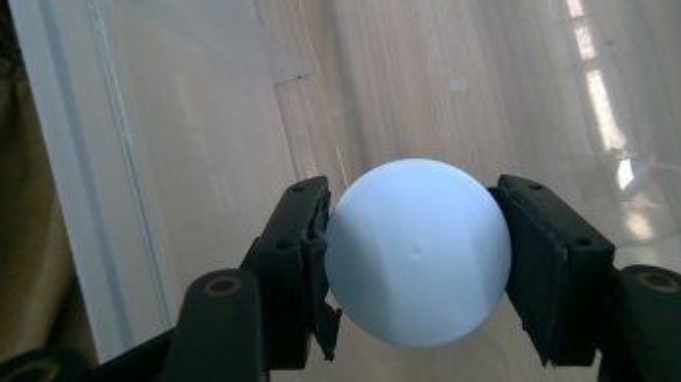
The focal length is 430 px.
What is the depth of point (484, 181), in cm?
15.9
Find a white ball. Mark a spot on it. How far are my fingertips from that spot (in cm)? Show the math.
Where the fingertips would meet: at (410, 203), depth ≈ 11.2 cm
White ball: at (415, 232), depth ≈ 8.0 cm
Ahead = object depth − fingertip depth = 8.0 − 11.2 = -3.2 cm
Right of the fingertips ≈ -0.2 cm
Down from the fingertips ≈ 0.4 cm
Straight-line distance = √(ahead² + right² + down²) = √((-3.2)² + (-0.2)² + 0.4²) = 3.2 cm
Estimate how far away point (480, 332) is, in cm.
16.2
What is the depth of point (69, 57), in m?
0.175
